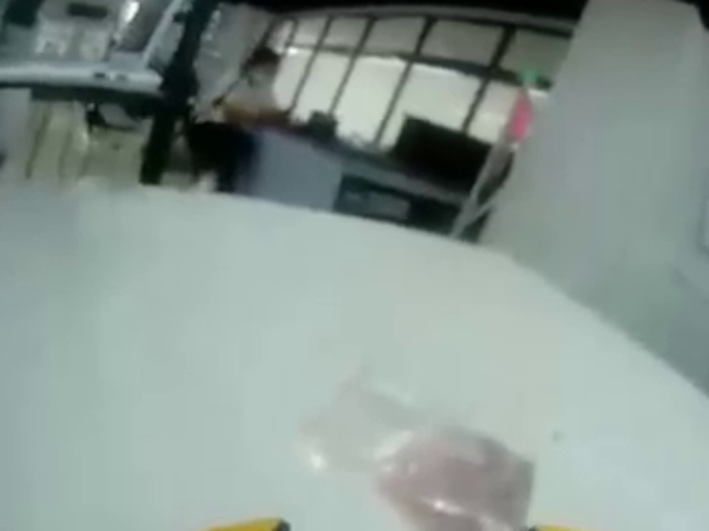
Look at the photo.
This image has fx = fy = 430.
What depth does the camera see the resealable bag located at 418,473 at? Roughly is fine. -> Approx. 21 centimetres.
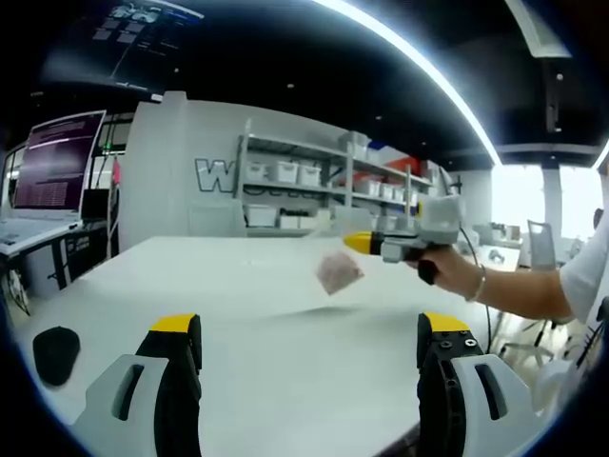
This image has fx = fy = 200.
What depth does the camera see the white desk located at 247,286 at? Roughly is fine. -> Approx. 43 centimetres.
